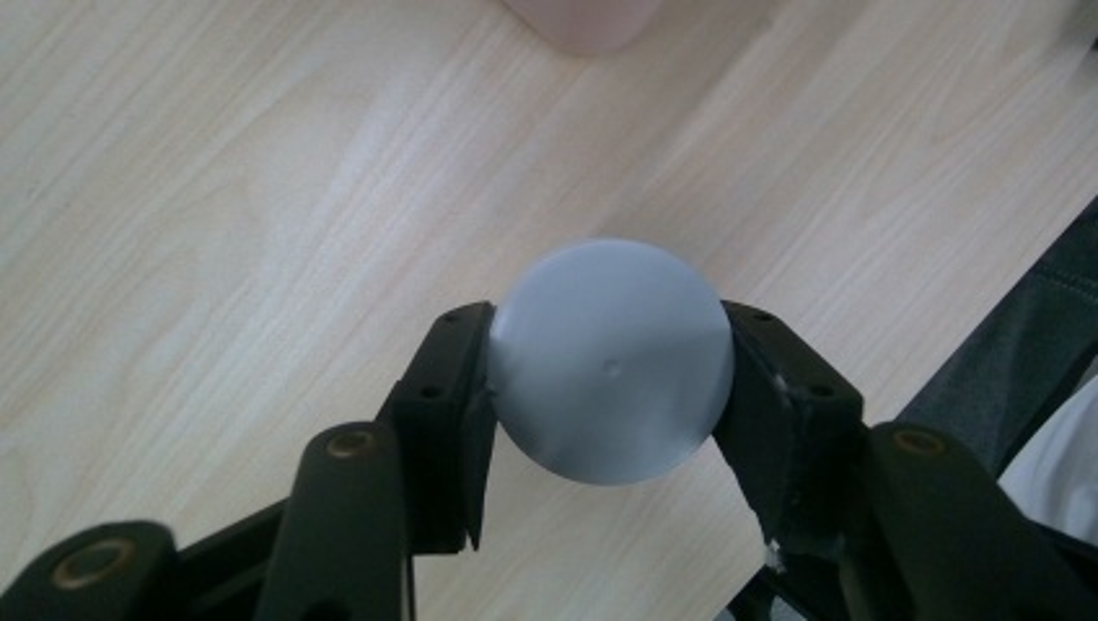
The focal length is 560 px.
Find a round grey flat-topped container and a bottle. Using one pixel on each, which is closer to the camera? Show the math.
Round grey flat-topped container: pixel (612, 329), depth ≈ 9.0 cm
Bottle: pixel (589, 27), depth ≈ 19.8 cm
Compare the depths: 9.0 < 19.8
Closer: round grey flat-topped container
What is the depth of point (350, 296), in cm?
20.3
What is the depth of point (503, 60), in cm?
19.7
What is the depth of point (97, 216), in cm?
18.9
